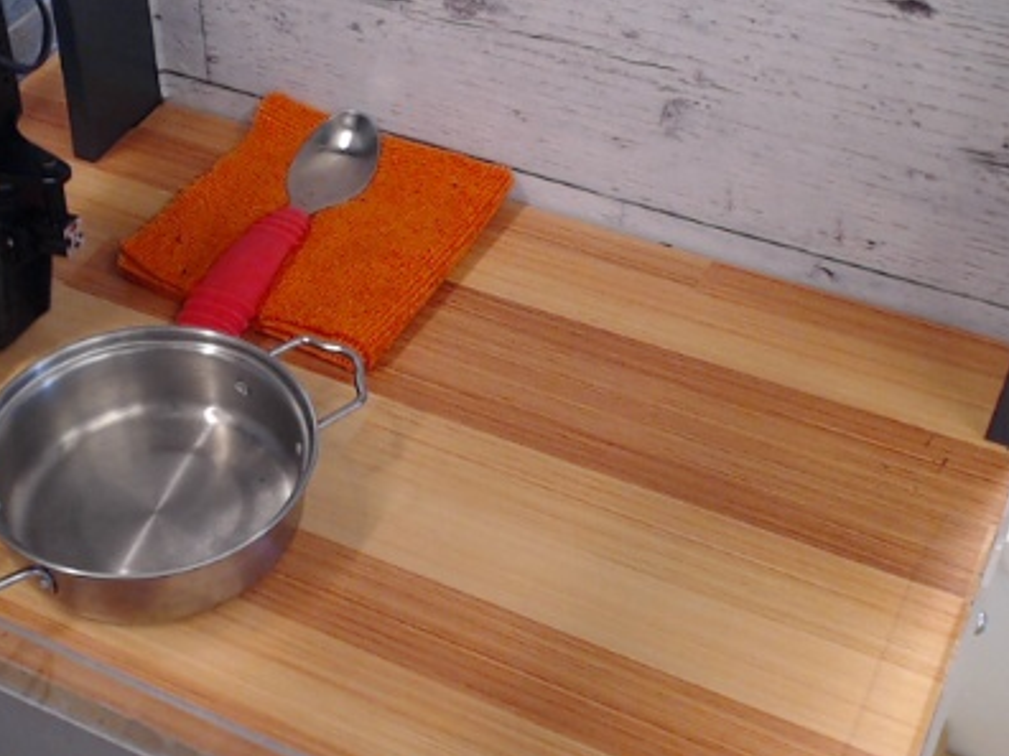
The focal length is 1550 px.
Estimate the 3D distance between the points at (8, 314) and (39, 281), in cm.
2.2
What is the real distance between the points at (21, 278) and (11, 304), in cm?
1.6
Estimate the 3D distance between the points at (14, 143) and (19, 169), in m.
0.02
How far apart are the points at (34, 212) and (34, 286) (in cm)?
3.6
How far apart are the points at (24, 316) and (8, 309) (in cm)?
1.8
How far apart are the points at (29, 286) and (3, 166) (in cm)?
5.2
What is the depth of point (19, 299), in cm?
49.2
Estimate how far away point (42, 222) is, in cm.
47.7
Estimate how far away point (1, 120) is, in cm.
49.1
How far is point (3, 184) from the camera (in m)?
0.48
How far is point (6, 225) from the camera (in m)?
0.47
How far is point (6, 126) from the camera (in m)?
0.49
